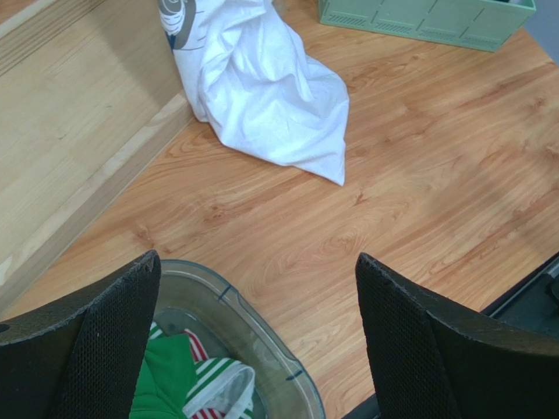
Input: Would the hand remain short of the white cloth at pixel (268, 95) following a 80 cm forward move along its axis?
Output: no
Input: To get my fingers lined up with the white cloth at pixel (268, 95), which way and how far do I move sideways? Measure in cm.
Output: right by 0.9
